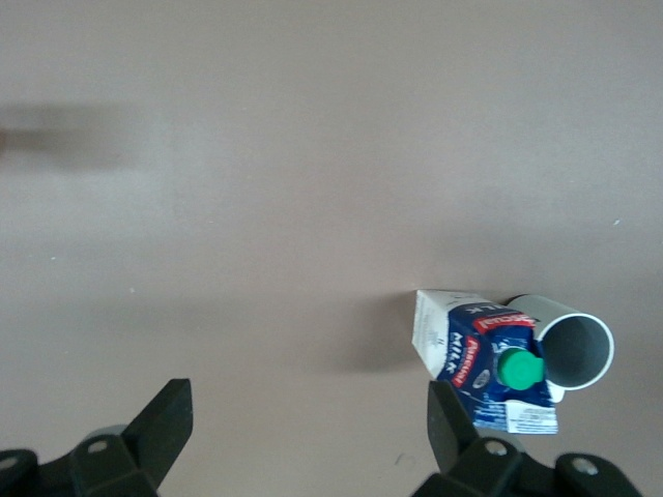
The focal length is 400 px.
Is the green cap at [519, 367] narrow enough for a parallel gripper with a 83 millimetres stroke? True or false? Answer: true
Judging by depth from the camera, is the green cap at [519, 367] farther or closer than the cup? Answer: closer
